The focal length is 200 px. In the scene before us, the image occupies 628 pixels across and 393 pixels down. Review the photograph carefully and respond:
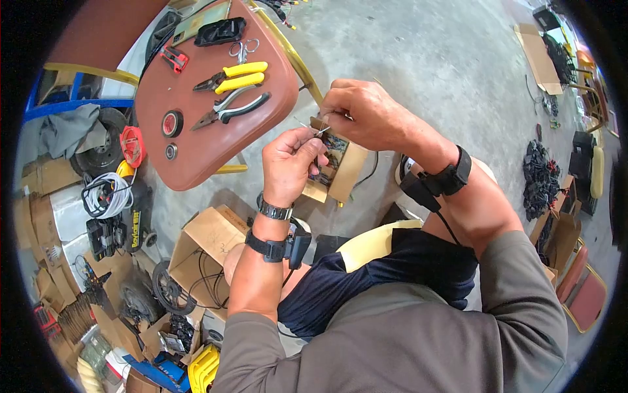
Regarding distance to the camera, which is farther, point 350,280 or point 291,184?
point 350,280

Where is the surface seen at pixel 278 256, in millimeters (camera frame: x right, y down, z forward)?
(-65, 91, 310)

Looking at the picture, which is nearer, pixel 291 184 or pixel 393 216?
pixel 291 184

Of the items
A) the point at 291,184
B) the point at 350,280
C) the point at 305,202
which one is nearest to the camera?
the point at 291,184

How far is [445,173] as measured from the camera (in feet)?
0.71

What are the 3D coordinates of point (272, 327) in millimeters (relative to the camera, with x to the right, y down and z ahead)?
(-77, 211, 277)

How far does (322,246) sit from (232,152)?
51.5cm

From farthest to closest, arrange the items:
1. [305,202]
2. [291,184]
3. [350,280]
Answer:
1. [305,202]
2. [350,280]
3. [291,184]

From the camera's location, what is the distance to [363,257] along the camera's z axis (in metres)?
0.53

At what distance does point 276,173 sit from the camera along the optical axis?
0.27 meters

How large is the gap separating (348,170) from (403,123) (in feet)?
1.37

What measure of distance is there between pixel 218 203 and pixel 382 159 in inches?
28.94

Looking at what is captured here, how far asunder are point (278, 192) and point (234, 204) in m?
0.65

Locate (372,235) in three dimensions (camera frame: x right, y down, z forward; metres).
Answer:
(0.147, 0.099, 0.541)

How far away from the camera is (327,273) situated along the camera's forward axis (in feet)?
1.55

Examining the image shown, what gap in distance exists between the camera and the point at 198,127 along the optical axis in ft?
0.98

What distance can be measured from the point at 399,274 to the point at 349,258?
15.5 centimetres

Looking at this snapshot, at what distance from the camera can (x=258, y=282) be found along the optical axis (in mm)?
298

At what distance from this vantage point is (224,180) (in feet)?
2.64

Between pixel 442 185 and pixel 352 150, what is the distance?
0.40 meters

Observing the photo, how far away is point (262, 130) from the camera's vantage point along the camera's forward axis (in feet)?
1.08

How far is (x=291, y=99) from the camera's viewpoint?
31.2 centimetres
